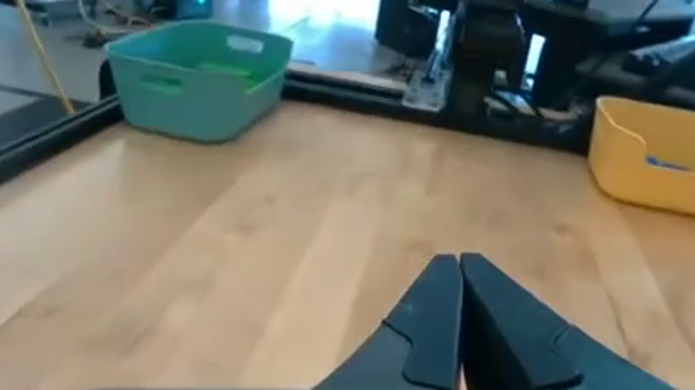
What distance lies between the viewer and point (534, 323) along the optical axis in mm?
73

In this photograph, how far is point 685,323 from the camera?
0.382 metres

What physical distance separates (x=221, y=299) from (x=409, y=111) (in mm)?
412

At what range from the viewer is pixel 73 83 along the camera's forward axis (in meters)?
3.167

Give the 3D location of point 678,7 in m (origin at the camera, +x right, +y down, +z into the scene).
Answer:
(0.691, -0.391, 1.072)

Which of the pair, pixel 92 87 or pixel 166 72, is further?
pixel 92 87

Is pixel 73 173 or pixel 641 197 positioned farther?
pixel 641 197

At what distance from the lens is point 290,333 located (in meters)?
0.339

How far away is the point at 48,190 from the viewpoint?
1.502 feet

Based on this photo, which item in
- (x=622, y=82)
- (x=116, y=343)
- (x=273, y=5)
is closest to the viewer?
(x=116, y=343)

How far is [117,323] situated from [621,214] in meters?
0.458

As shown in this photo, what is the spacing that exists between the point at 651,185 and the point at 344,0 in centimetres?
494.6

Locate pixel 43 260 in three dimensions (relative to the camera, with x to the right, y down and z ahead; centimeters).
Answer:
(-19.8, 4.3, 38.0)

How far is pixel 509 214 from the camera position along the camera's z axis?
19.92 inches

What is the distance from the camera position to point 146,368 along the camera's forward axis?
0.998 feet

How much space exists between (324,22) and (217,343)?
450.9 cm

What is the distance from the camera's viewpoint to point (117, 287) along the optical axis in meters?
0.362

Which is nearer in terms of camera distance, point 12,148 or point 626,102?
point 12,148

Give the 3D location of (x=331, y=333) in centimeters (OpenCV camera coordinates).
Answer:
(-0.9, 8.5, 34.2)

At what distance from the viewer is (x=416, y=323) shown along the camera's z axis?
74 millimetres

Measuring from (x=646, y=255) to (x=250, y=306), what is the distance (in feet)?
1.137

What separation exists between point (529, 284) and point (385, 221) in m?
0.132

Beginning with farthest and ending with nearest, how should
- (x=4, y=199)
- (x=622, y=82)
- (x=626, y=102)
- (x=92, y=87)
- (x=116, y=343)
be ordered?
(x=92, y=87)
(x=622, y=82)
(x=626, y=102)
(x=4, y=199)
(x=116, y=343)
